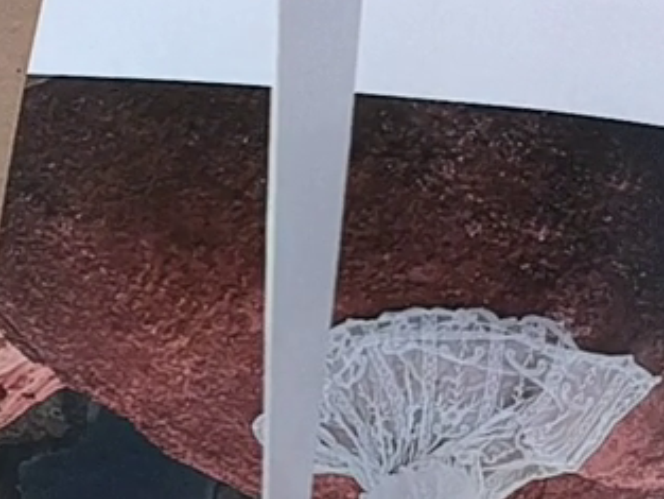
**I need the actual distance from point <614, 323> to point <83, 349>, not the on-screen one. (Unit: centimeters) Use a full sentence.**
In the real scene, point <614, 323> and point <83, 349> are separated by 16.1 cm, point to point.

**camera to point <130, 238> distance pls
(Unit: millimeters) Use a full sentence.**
From the viewpoint of this photo, point <130, 238> is 218 mm away.

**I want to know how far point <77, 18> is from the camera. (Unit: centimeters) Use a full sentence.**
Relative to the camera, point <77, 18> sits at a depth of 22.8 cm.

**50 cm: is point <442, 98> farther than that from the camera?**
no

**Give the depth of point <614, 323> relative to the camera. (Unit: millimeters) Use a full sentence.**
The depth of point <614, 323> is 206 mm.

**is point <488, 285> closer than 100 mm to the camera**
no

